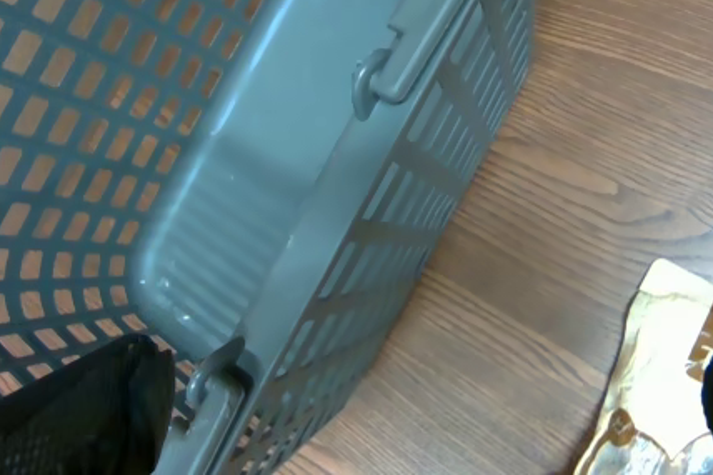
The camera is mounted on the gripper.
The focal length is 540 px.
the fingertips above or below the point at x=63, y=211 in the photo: Below.
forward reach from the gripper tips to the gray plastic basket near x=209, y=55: 36 centimetres.
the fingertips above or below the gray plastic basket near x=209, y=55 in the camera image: Below.
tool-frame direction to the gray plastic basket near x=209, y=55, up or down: Down.
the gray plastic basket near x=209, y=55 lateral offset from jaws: Left: 17 centimetres.
